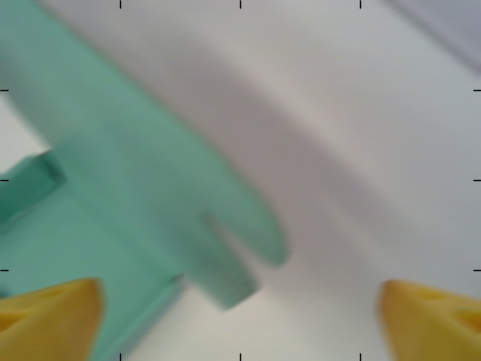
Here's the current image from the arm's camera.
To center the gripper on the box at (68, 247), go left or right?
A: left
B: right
A: left

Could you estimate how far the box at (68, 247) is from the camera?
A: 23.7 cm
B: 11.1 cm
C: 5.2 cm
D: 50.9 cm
A: 23.7 cm

